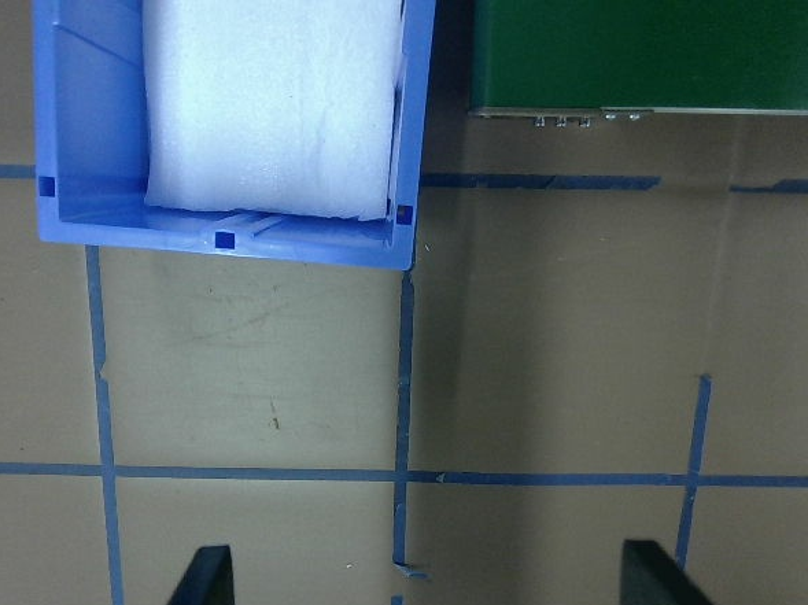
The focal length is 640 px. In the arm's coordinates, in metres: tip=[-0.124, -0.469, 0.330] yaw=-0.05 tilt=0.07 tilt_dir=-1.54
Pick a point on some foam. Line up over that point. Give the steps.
Foam: pixel (269, 92)
Going straight down, the gripper lands at: (388, 324)
Error right in the picture ≈ -0.077 m
Error up in the picture ≈ 0.166 m
Picture right, in the arm's axes = (cos(yaw), sin(yaw)) = (cos(-0.05), sin(-0.05)) = (0.999, -0.050)
Picture up, in the arm's axes = (-sin(yaw), cos(yaw)) = (0.050, 0.999)
Move = error right · picture right + error up · picture up = -0.077 · (0.999, -0.050) + 0.166 · (0.050, 0.999) = (-0.069, 0.170) m
Target = tip + move = (-0.124, -0.469) + (-0.069, 0.170) = (-0.193, -0.299) m
Length of the move = √((-0.069)² + 0.170²) = 0.183 m
Lined up before the move (within 0.02 m)? 0.183 ≥ 0.02, so no
